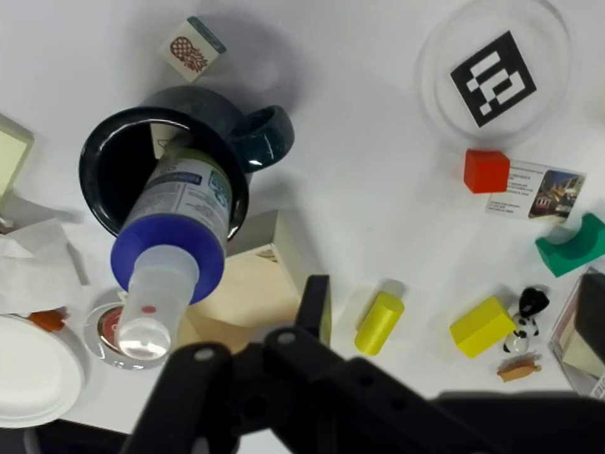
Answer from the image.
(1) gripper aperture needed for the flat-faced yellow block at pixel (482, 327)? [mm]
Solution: 41
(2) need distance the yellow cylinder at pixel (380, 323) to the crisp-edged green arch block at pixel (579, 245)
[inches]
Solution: 8
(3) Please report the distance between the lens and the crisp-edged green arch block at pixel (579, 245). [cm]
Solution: 45
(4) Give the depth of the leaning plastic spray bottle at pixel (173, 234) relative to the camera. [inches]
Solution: 9
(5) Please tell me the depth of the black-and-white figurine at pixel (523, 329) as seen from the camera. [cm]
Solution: 49
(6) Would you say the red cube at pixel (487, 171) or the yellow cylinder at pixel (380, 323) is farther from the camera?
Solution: yellow cylinder
